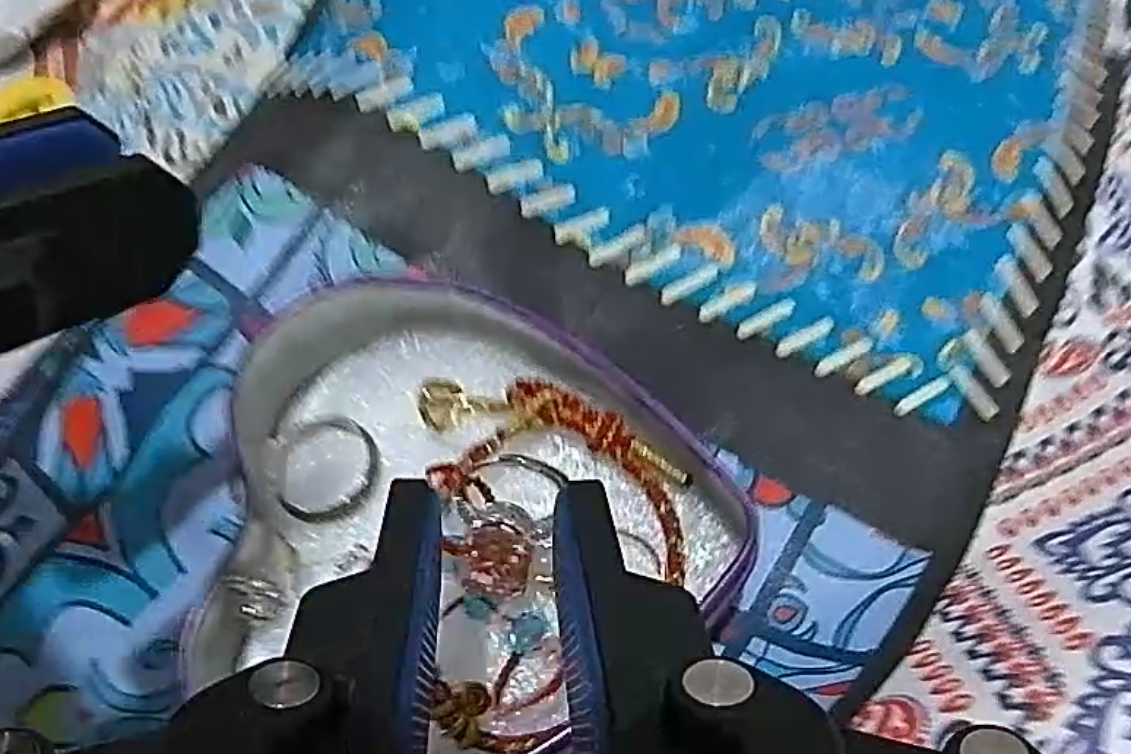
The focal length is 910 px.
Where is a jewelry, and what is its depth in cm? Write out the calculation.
Pixel: (287, 447)
Endpoints: (275, 469), (379, 469)
Span in the image = 379 - 275 = 104 px
True span: about 2.0 cm
Depth = focal length * true span / span in the image = 910 * 2.0 / 104 = 17.5 cm
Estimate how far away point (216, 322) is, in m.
0.208
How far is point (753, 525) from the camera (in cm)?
14.2
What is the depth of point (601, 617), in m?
0.089
